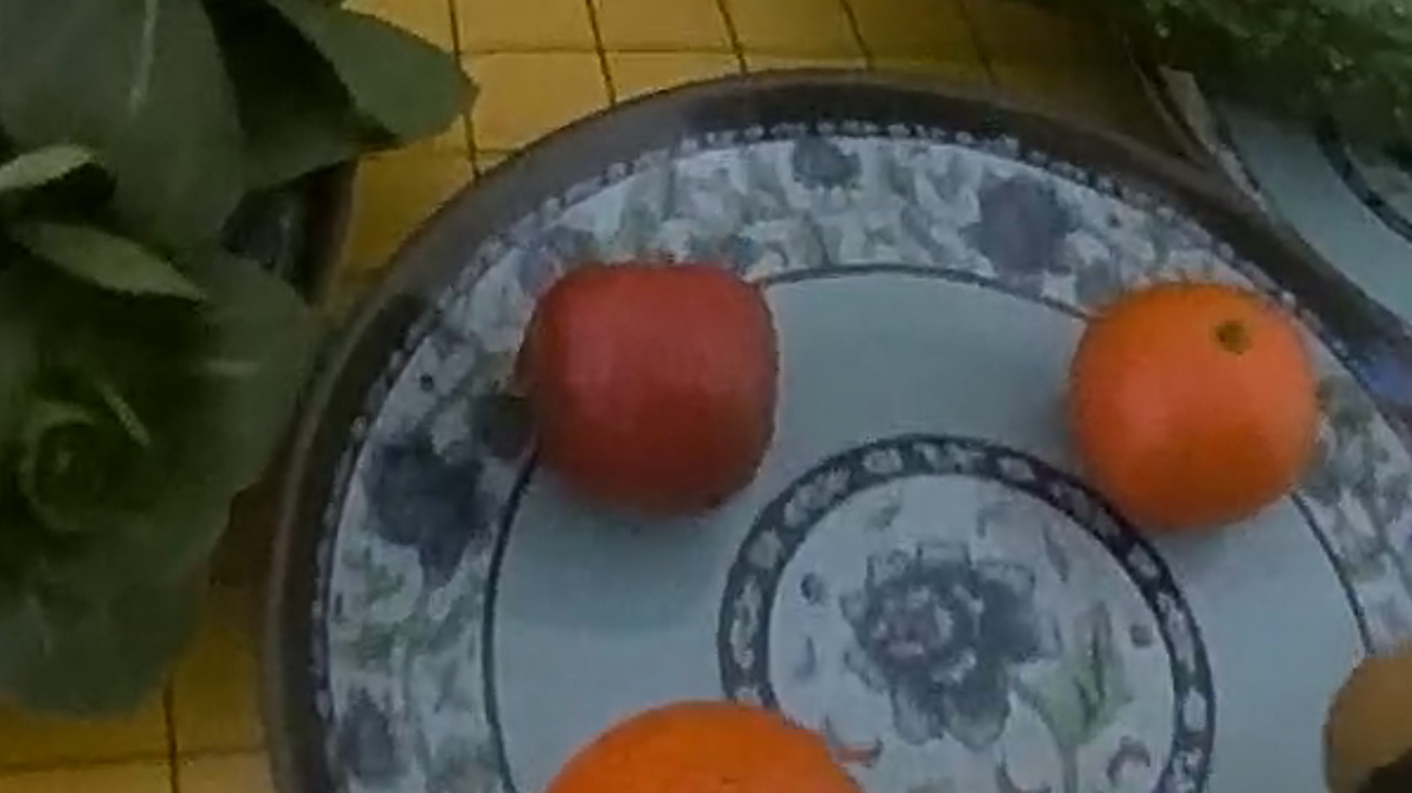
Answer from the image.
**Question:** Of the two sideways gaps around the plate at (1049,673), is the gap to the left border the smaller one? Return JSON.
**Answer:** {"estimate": "no"}

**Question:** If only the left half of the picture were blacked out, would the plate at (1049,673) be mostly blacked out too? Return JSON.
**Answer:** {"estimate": "no"}

